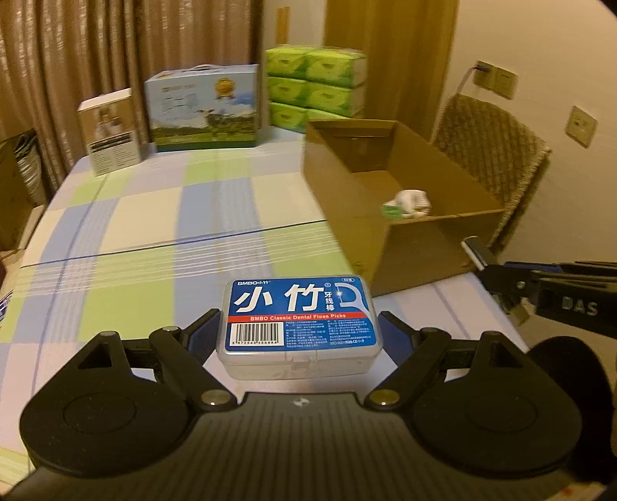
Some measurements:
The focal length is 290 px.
Q: Between the desk near x=127, y=231 and the spot at x=173, y=379, which is further from where the shot was taken?
A: the desk near x=127, y=231
Q: Between the milk box near x=204, y=110 and the floss box near x=299, y=323, what's the distance (inches)?
A: 25.2 inches
Q: For this image, determine the depth of the milk box near x=204, y=110. Give it in inches.
A: 24.0 inches
Q: the depth at the floss box near x=299, y=323 (inches)?
A: 5.2 inches
Q: Quick one: the spot at x=498, y=159 nearer the lens than the spot at x=214, y=282?
A: no
Q: the spot at x=502, y=135 further from lens than the spot at x=409, y=377
A: yes
Q: Now find how far the spot at x=498, y=159 is from the desk near x=127, y=231. Give it in inches.
A: 37.3 inches
Q: Estimate depth: the spot at x=515, y=276. Give it in inches.
A: 6.1 inches
